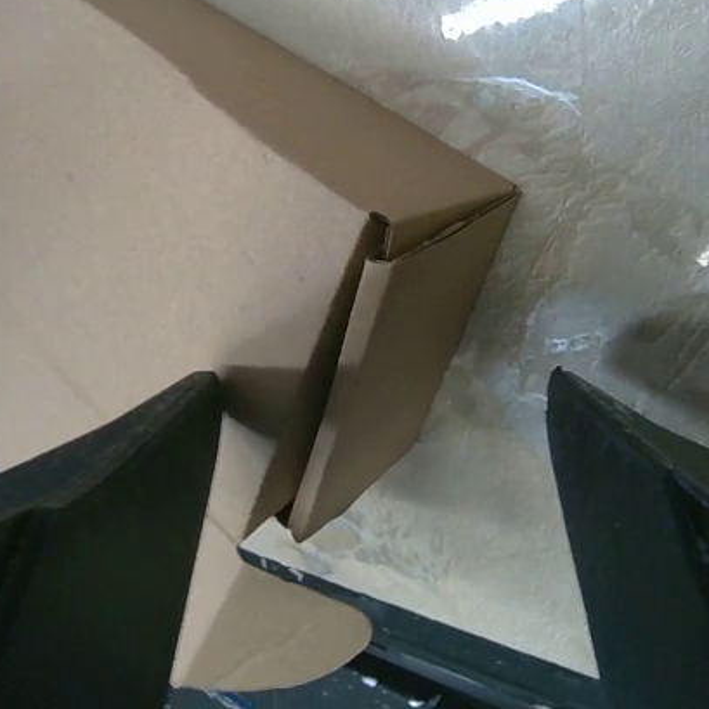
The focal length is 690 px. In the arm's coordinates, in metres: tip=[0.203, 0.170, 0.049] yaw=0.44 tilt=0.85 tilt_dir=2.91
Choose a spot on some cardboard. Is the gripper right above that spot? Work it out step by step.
Cardboard: at (151, 198)
Going straight down, the gripper lands at: (383, 385)
Gap right in the picture ≈ -0.053 m
Gap up in the picture ≈ 0.037 m
Picture right, in the arm's axes = (cos(yaw), sin(yaw)) = (cos(0.44), sin(0.44)) = (0.905, 0.426)
Picture up, in the arm's axes = (-sin(yaw), cos(yaw)) = (-0.426, 0.905)
Move = gap right * picture right + gap up * picture up = -0.053 * (0.905, 0.426) + 0.037 * (-0.426, 0.905) = (-0.064, 0.011) m
New position = tip + move = (0.203, 0.170) + (-0.064, 0.011) = (0.139, 0.181) m
Length of the move = sqrt((-0.064)^2 + 0.011^2) = 0.065 m
Lined up (within 0.02 m)? 0.065 >= 0.02, so no
